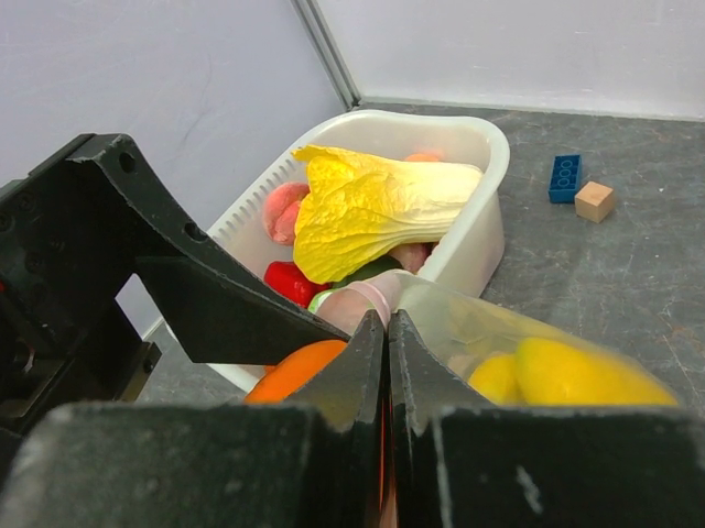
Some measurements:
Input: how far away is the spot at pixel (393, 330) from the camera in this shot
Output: About 12.3 cm
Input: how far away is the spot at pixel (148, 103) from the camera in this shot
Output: About 71.9 cm
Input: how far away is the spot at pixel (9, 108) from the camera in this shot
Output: About 61.0 cm
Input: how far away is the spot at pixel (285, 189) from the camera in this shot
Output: About 53.7 cm
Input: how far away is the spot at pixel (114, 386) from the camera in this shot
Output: About 18.9 cm
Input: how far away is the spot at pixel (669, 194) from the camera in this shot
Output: About 49.7 cm
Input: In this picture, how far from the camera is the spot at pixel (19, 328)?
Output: About 15.1 cm
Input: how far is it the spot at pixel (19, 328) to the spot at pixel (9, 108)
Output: About 59.5 cm
